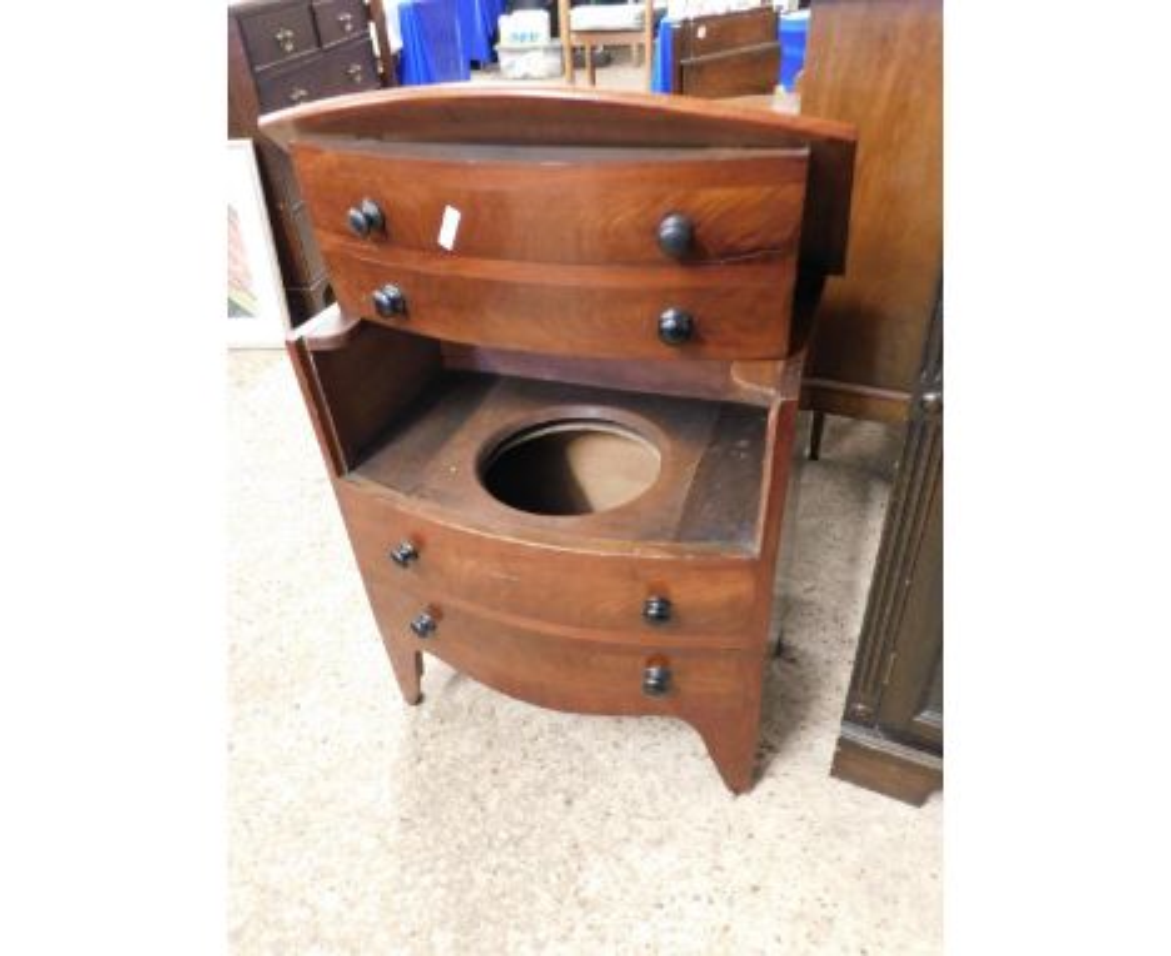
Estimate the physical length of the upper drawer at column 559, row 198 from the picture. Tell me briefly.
About 21.0 inches, I think.
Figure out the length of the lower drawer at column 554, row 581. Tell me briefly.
Estimated 21.1 inches.
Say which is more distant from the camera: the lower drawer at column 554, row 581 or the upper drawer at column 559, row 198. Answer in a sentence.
It would be the lower drawer.
